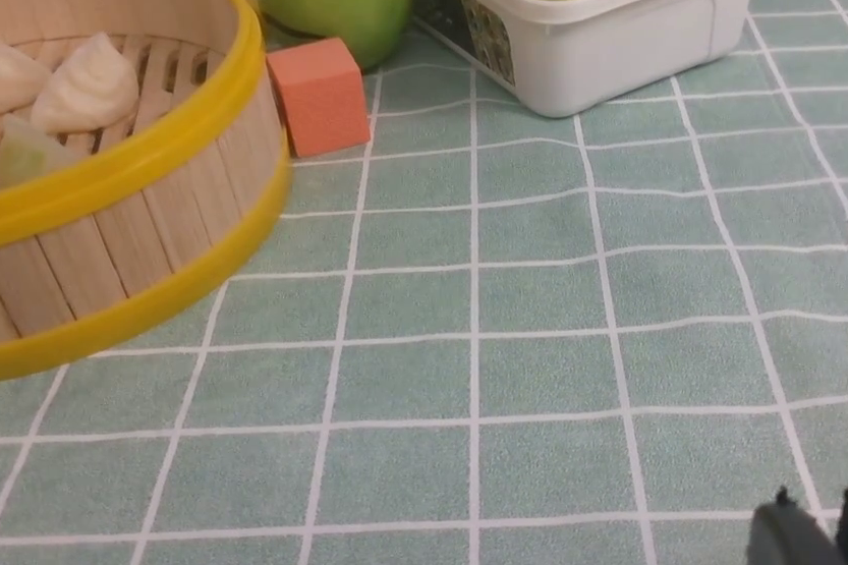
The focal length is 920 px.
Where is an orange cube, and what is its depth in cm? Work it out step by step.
Position in the image: (317, 77)
Opposite edges: (308, 44), (334, 150)
Size in pixels = √((334 − 308)² + (150 − 44)²) = 109 px
True size ≈ 4.6 cm
Distance = focal length × true size / size in pixels = 920 × 4.6 / 109 = 38.8 cm
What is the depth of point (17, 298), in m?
0.307
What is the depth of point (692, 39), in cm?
43.2
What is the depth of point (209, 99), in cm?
32.7
